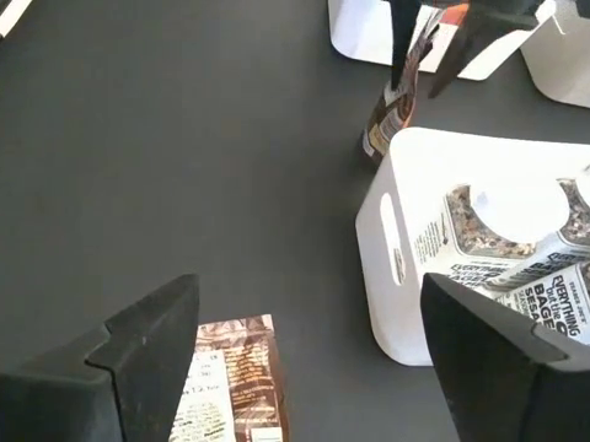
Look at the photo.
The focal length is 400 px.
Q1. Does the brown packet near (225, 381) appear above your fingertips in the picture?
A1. no

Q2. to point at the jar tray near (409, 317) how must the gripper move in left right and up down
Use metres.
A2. 0.069 right, 0.066 down

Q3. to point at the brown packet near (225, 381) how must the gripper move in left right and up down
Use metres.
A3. 0.033 left, 0.114 down

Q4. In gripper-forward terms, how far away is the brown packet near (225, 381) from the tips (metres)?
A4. 0.091

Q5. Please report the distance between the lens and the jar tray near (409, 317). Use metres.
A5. 0.212

